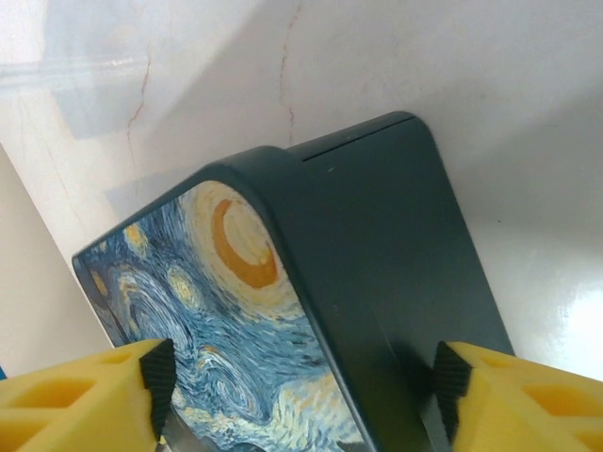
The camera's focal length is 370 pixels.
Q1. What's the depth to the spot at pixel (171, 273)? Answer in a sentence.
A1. The spot at pixel (171, 273) is at a depth of 0.106 m.

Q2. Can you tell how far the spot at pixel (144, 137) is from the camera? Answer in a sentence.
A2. Along the camera's viewing axis, the spot at pixel (144, 137) is 0.244 m out.

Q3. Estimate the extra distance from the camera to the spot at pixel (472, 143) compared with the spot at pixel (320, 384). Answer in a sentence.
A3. Taking the spot at pixel (320, 384) as the reference, the spot at pixel (472, 143) is farther away by 0.034 m.

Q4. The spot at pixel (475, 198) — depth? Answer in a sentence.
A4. The spot at pixel (475, 198) lies at roughly 0.115 m from the camera.

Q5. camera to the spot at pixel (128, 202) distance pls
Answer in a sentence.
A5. The spot at pixel (128, 202) is at a depth of 0.307 m.

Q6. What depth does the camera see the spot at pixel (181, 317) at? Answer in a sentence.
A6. The spot at pixel (181, 317) has a depth from the camera of 0.114 m.

